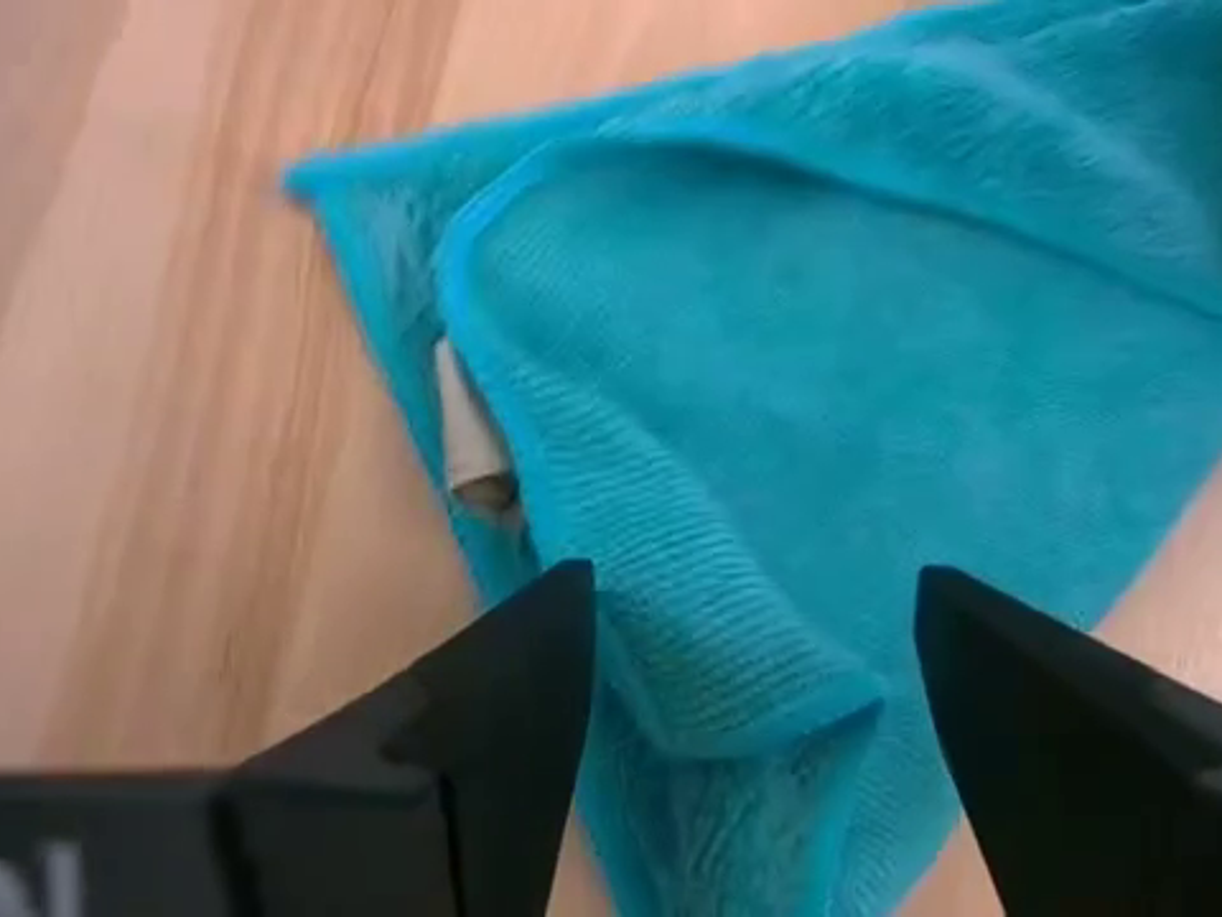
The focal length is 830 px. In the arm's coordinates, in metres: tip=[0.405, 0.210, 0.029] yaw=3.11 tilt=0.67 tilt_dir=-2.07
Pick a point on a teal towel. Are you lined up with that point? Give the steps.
Teal towel: at (841, 294)
Spot straight below the gripper: (714, 610)
Offset right in the image ~ 0.031 m
Offset up in the image ~ 0.061 m
Image right, in the arm's axes = (cos(yaw), sin(yaw)) = (cos(3.11), sin(3.11)) = (-1.000, 0.032)
Image up, in the arm's axes = (-sin(yaw), cos(yaw)) = (-0.032, -1.000)
Move = offset right * image right + offset up * image up = 0.031 * (-1.000, 0.032) + 0.061 * (-0.032, -1.000) = (-0.033, -0.060) m
New position = tip + move = (0.405, 0.210) + (-0.033, -0.060) = (0.372, 0.150) m
Distance to move = sqrt((-0.033)**2 + (-0.060)**2) = 0.068 m
Lined up (within 0.02 m)? 0.068 >= 0.02, so no
